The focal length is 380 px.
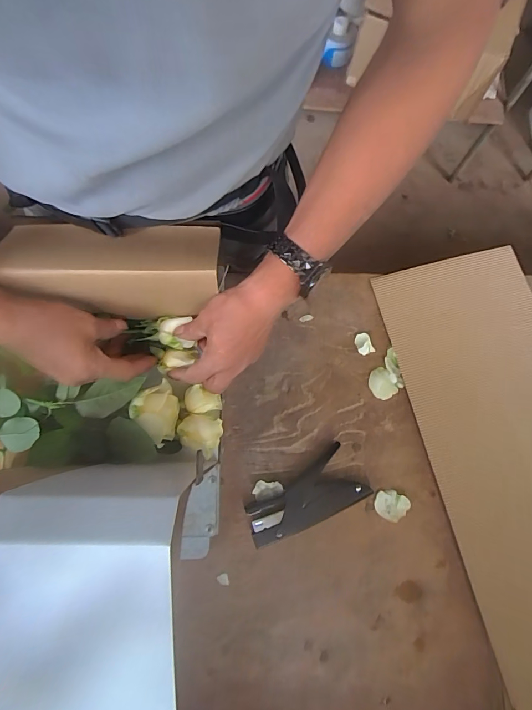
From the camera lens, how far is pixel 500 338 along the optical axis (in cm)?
50.8

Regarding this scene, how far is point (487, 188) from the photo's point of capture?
139.8 centimetres

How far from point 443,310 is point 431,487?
23.7 cm

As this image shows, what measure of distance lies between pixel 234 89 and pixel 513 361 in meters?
0.47

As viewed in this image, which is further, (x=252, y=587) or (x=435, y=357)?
(x=435, y=357)

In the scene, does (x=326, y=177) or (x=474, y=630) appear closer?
(x=326, y=177)

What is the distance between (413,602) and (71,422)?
44.5 cm

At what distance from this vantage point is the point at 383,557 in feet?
1.52

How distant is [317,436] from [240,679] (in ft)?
0.94

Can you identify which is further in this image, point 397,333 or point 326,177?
point 397,333

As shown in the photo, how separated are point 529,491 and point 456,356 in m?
0.18

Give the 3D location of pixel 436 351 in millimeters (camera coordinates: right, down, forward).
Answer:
(231, -4, 515)

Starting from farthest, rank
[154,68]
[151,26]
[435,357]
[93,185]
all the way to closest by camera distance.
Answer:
[435,357]
[93,185]
[154,68]
[151,26]

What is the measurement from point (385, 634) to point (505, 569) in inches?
6.22

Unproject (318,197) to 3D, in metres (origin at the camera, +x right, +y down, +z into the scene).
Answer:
(0.046, -0.138, 0.333)

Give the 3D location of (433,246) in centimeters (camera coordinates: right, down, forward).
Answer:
(59.9, -38.7, 136.1)

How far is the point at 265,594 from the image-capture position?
452mm

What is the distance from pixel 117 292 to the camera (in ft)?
1.26

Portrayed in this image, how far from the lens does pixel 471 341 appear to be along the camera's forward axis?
1.686ft

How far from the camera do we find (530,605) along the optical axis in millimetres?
433

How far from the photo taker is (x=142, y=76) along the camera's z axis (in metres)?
0.21

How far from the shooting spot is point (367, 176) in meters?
0.31

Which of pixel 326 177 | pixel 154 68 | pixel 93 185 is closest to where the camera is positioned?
pixel 154 68
